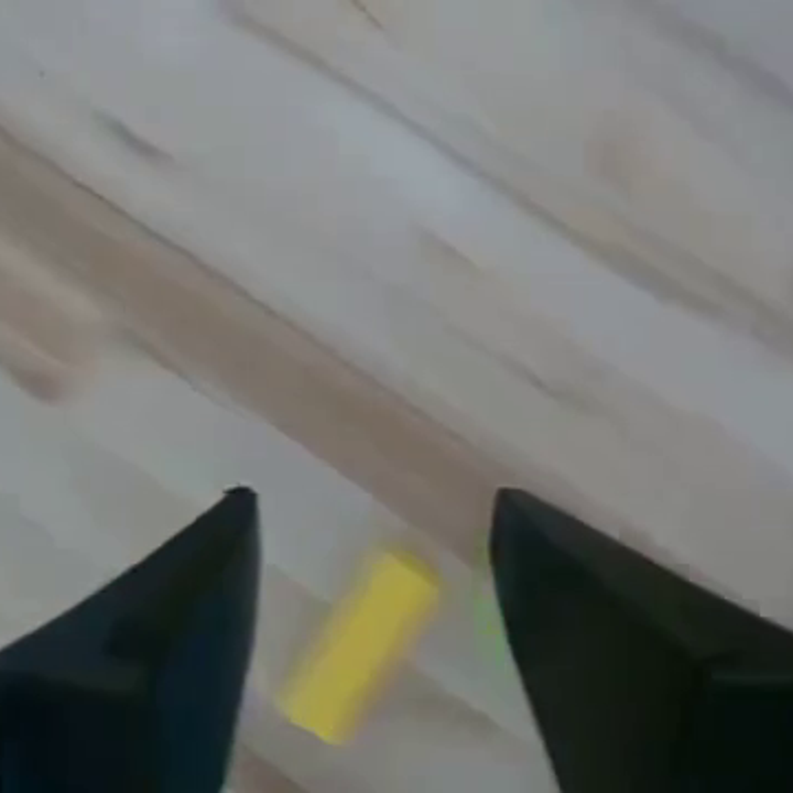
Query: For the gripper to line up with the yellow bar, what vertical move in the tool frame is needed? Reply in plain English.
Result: Looks like 11.4 cm down.
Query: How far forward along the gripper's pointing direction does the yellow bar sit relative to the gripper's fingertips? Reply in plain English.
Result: Approximately 11.2 cm.
